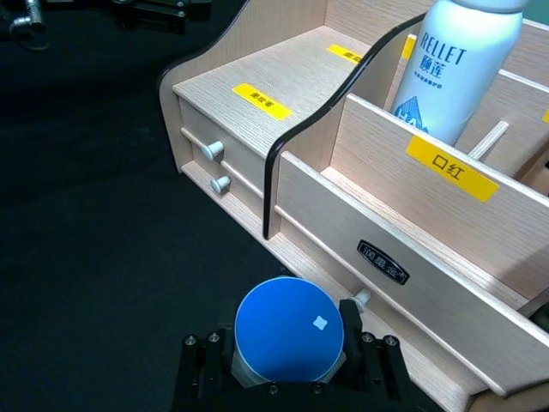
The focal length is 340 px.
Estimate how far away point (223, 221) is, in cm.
26.9
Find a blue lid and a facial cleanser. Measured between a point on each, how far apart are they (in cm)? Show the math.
Blue lid: at (287, 328), depth: about 16.3 cm
Facial cleanser: at (459, 69), depth: about 16.0 cm
Gap across the image: about 14.9 cm
Depth gap = 16.3 - 16.0 = 0.3 cm
Total distance = sqrt(gap across the image^2 + depth gap^2) = sqrt(14.9^2 + 0.3^2) = 14.9 cm
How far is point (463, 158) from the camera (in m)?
0.173
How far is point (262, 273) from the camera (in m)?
0.242
